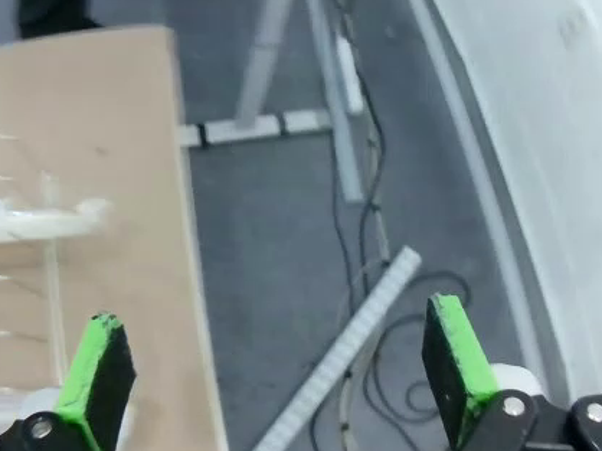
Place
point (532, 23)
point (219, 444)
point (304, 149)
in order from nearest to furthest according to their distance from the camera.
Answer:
point (219, 444) < point (532, 23) < point (304, 149)

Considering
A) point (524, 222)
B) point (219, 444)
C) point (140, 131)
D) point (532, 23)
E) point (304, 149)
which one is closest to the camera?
point (219, 444)

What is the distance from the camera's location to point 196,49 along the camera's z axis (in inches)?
64.17

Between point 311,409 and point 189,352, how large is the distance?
94.7cm

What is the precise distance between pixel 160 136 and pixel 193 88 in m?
1.141

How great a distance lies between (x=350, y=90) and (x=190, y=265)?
4.450ft

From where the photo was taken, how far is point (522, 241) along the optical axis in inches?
57.37

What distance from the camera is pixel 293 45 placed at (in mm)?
1741

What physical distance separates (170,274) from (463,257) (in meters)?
1.285

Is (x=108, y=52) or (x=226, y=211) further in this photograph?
(x=226, y=211)

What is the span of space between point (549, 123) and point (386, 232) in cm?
57.2

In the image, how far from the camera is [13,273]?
0.419 meters

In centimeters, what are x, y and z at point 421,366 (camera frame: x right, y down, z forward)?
(33.9, 40.0, 141.8)

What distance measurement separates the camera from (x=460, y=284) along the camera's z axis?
1537 mm

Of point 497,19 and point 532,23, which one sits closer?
point 532,23

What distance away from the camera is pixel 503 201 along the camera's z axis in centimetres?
153.7

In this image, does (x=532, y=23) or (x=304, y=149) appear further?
(x=304, y=149)

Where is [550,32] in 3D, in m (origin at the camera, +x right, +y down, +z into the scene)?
(0.663, -0.503, 1.209)

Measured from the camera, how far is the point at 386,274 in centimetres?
148.8

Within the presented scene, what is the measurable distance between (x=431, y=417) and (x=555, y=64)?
1.015 metres

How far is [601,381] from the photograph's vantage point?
1.147 metres

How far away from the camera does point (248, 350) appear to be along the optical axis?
134.1 centimetres

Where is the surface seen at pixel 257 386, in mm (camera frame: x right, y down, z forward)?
(-113, 419, 1312)
